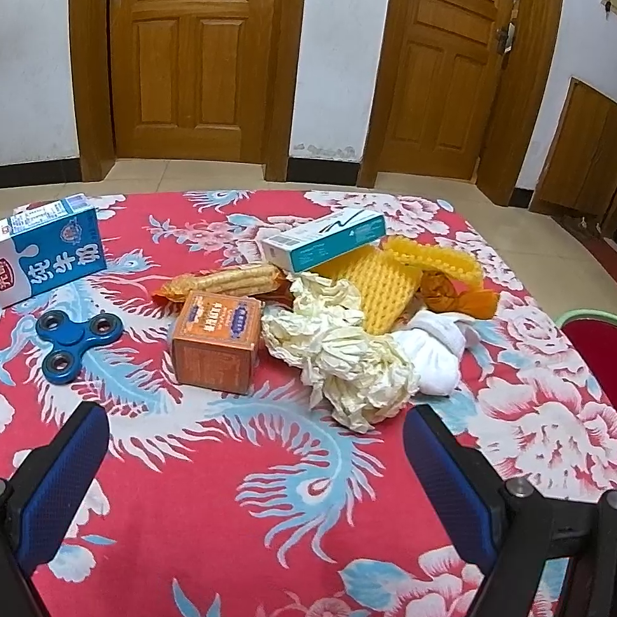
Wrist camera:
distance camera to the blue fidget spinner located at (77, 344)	10.2 in
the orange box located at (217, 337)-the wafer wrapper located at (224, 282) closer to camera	the orange box
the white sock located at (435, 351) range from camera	9.7 in
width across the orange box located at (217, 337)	2.0 in
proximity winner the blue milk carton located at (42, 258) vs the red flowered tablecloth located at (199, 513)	the red flowered tablecloth
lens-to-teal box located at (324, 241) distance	11.1 in
